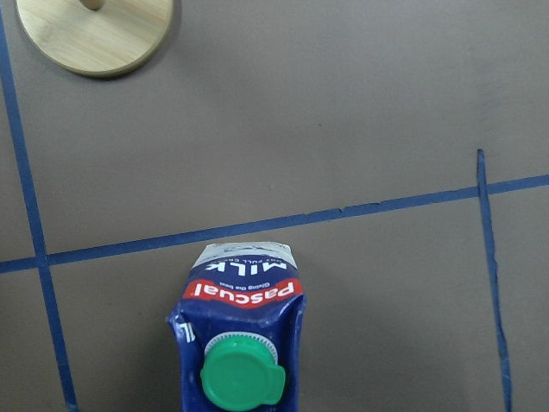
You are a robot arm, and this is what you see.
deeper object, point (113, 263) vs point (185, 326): point (113, 263)
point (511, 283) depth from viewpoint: 37 cm
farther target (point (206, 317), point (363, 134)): point (363, 134)
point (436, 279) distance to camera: 37 cm
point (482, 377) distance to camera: 38 cm
